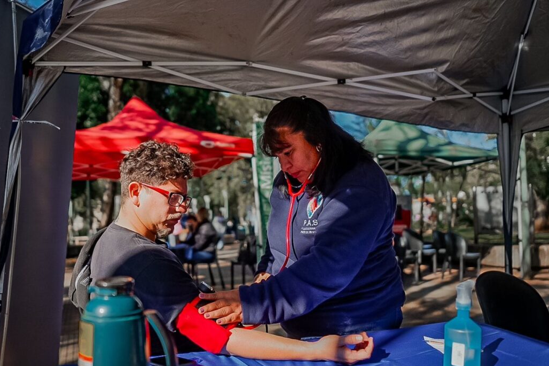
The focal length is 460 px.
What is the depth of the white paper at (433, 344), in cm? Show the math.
Endpoints: (424, 340), (444, 343)
Physical size ≈ 8.3 cm
Size in the image = √((444 - 424)² + (343 - 340)²) = 20 px
Distance = focal length · physical size / size in the image = 460 · 8.3 / 20 = 190.9 cm
